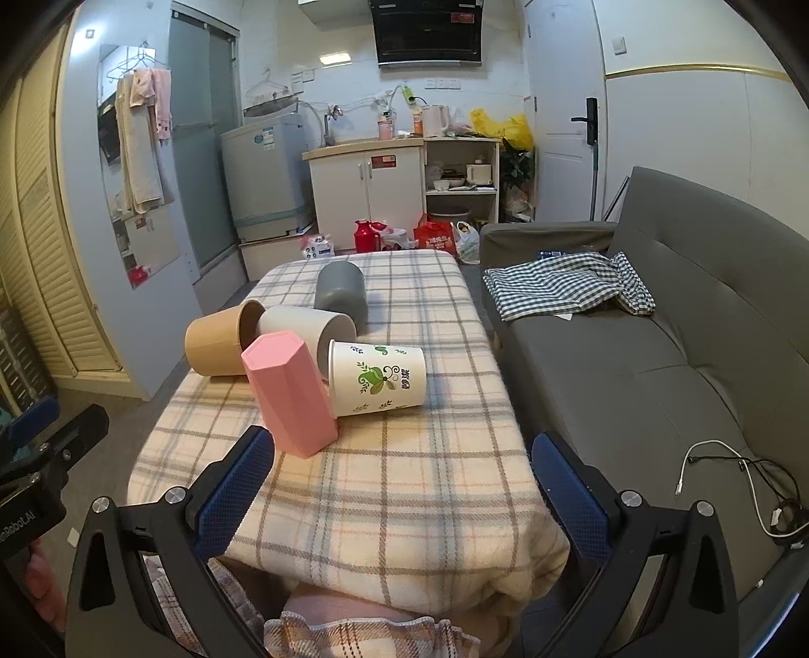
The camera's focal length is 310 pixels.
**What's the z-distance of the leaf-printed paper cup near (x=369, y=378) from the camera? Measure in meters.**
0.249 meters

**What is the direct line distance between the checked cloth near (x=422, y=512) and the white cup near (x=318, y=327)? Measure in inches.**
7.4 inches

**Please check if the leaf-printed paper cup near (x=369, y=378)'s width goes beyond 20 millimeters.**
yes

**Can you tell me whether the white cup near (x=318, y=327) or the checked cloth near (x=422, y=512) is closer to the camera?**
the checked cloth

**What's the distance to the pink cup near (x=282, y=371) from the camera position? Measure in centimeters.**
20.4 centimeters

